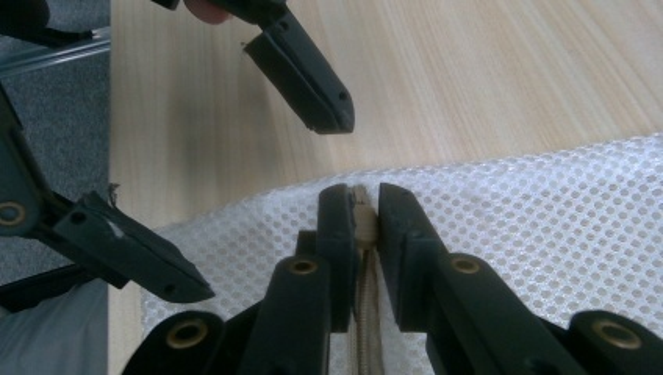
Check whether the spot at x=99, y=317 lies at a greater depth than the spot at x=338, y=263. Yes or no?
yes
Which is nearest the camera out of the spot at x=138, y=133 and the spot at x=63, y=299?
That's the spot at x=138, y=133.
Judging from the image, how far is the spot at x=99, y=317 from the spot at x=358, y=127? Answer in mm.
roughly 183 mm
Give me the range from the camera to the spot at x=164, y=135. Answer in mm.
That's 152 mm.
What's the depth of the spot at x=358, y=127 in this frame? Answer in mm.
Maybe 143 mm.
i need the depth for the spot at x=297, y=263
Answer in mm.
67 mm or so.
